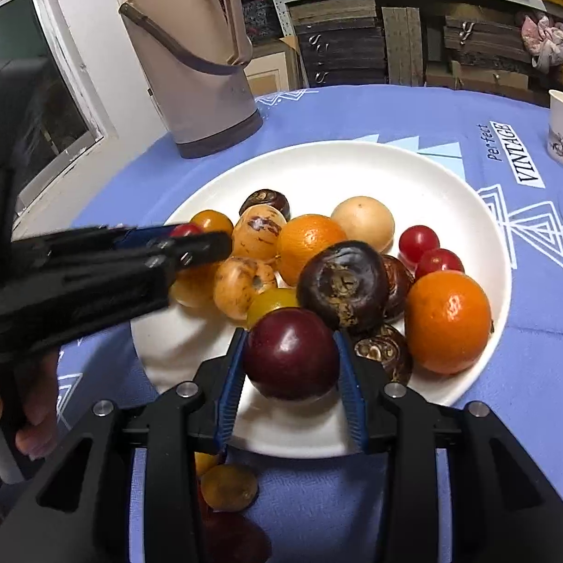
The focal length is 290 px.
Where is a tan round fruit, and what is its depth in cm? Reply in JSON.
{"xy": [364, 219], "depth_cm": 17.3}
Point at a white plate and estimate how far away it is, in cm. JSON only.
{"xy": [316, 175], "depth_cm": 25.8}
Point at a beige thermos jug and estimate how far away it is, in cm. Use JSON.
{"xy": [192, 46], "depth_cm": 28.1}
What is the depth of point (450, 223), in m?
0.18
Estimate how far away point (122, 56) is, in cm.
93.3
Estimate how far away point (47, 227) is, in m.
0.91
